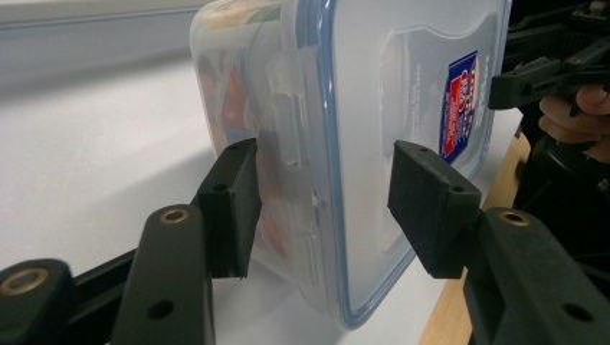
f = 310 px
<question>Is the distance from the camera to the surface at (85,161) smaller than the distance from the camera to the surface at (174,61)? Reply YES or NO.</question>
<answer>YES</answer>
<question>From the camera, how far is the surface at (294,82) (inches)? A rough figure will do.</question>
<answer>4</answer>
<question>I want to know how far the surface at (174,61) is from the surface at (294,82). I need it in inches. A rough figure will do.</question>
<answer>5</answer>
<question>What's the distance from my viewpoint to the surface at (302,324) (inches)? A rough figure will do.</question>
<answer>6</answer>
